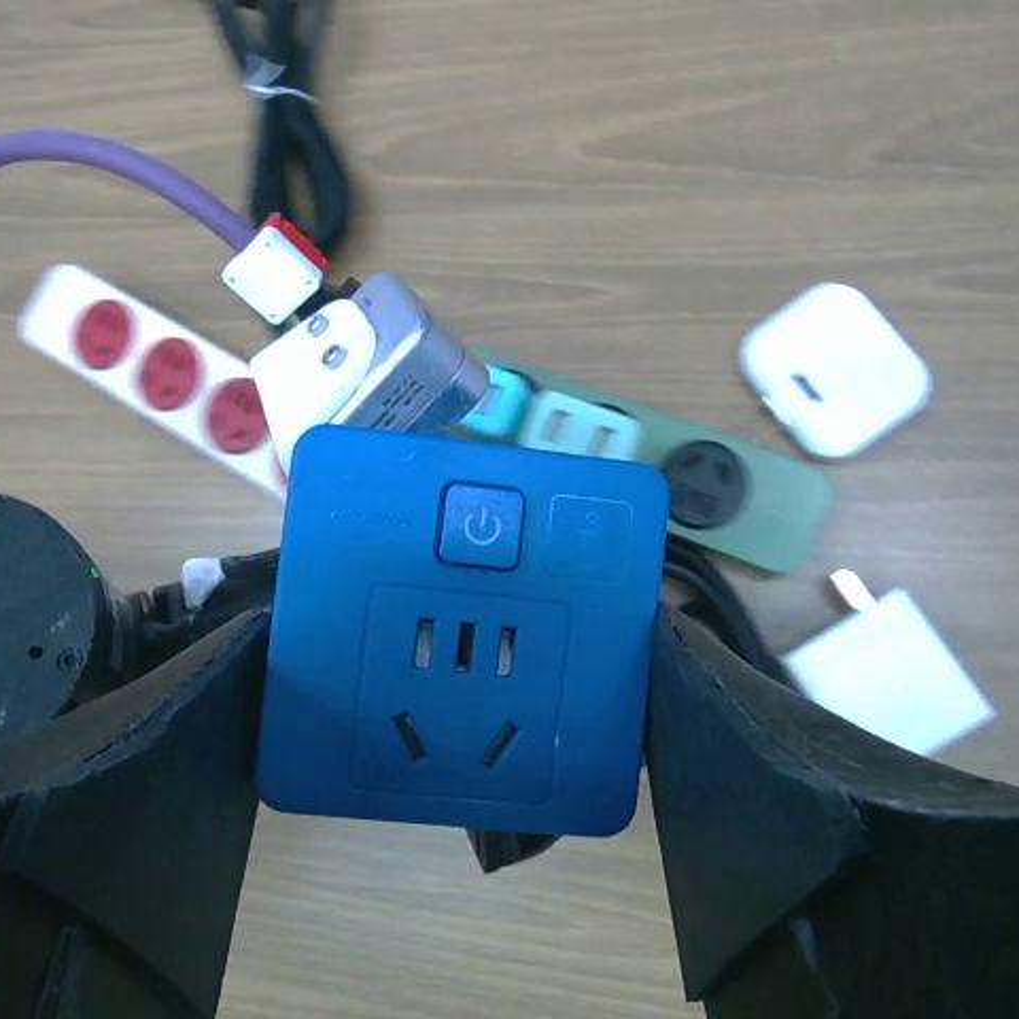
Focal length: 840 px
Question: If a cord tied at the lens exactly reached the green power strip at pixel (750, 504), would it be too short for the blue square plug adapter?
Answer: No

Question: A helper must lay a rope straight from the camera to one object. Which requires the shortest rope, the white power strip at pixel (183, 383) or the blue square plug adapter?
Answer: The blue square plug adapter

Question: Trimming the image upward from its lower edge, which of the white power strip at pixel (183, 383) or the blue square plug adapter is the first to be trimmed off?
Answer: The blue square plug adapter

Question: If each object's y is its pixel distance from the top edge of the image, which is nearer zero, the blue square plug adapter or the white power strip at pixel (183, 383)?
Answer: The white power strip

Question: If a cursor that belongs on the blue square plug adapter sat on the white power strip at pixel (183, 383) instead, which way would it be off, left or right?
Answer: Left

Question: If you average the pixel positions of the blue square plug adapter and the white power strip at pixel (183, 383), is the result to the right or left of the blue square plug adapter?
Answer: Left

